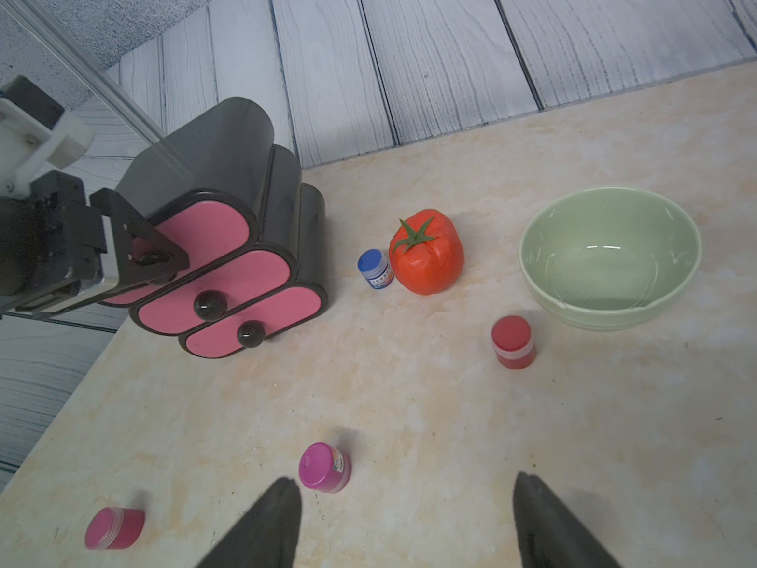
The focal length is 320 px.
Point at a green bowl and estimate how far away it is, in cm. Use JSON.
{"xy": [674, 269], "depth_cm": 22.5}
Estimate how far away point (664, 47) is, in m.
0.368
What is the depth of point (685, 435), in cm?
21.2
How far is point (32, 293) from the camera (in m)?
0.196
